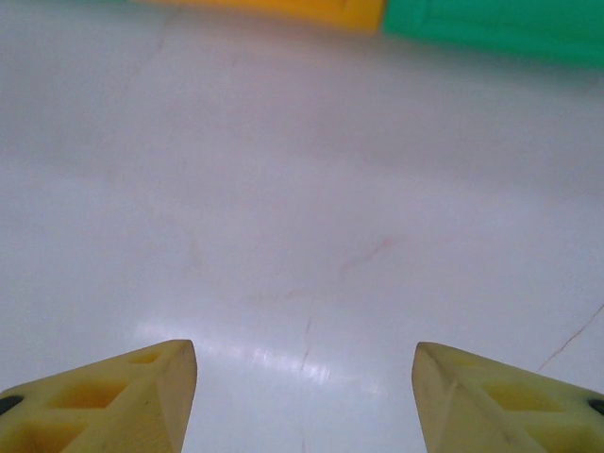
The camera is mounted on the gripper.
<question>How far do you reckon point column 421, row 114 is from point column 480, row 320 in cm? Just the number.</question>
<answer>11.1</answer>
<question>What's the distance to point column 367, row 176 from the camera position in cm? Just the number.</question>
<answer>19.4</answer>
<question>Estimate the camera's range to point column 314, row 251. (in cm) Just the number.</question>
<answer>20.2</answer>
